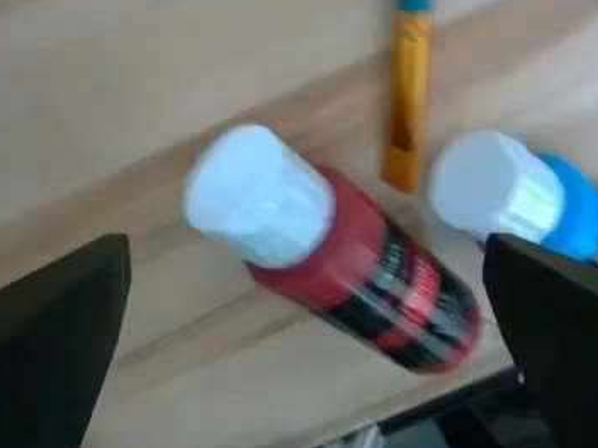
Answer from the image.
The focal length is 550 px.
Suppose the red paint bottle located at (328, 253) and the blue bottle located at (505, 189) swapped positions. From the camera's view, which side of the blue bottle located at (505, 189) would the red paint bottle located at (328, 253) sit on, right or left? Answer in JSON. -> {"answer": "right"}
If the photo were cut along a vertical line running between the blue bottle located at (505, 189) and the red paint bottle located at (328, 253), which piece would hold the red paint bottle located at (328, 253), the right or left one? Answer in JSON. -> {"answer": "left"}
